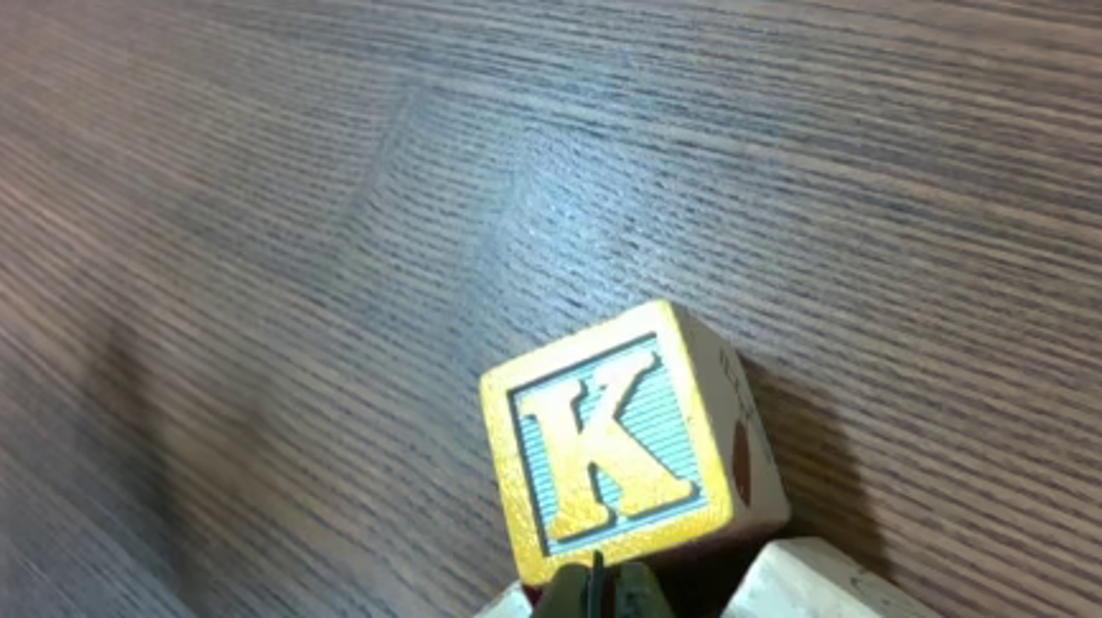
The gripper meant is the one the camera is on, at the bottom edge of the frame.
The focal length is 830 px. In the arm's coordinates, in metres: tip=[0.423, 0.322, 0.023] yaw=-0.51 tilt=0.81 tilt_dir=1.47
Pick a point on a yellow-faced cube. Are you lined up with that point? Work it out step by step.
Yellow-faced cube: pixel (612, 456)
Going straight down, the gripper lands at: (687, 592)
Error right in the picture ≈ 0.000 m
Error up in the picture ≈ 0.017 m
Picture right, in the arm's axes = (cos(yaw), sin(yaw)) = (cos(-0.51), sin(-0.51)) = (0.873, -0.488)
Picture up, in the arm's axes = (-sin(yaw), cos(yaw)) = (0.488, 0.873)
Move = error right × picture right + error up × picture up = 0.000 × (0.873, -0.488) + 0.017 × (0.488, 0.873) = (0.008, 0.015) m
New position = tip + move = (0.423, 0.322) + (0.008, 0.015) = (0.431, 0.337) m
Distance to move = √(0.008² + 0.015²) = 0.017 m
Lined up (within 0.02 m)? 0.017 < 0.02, so yes
